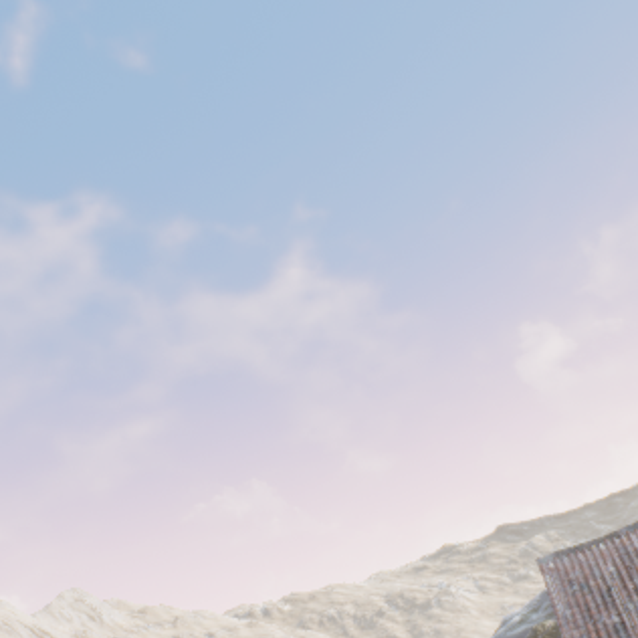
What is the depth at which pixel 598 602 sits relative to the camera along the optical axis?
1371cm

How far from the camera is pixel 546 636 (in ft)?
102

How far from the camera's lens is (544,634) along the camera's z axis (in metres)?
31.0

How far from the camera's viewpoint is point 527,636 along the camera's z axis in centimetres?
3093

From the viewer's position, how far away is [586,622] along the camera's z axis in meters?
13.4

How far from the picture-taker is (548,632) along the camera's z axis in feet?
102
